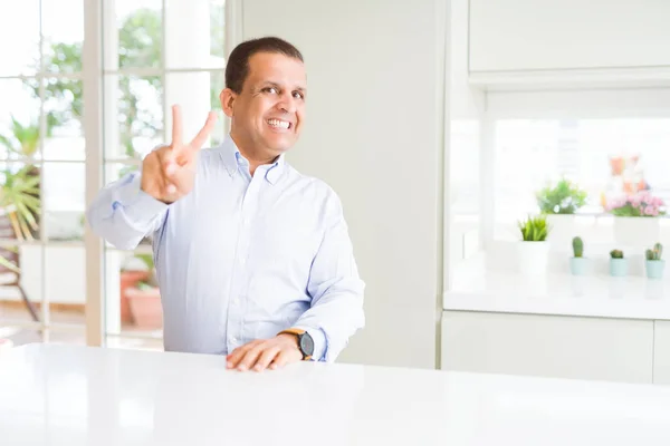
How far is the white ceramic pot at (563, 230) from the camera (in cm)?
332.8
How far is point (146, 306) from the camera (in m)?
5.87
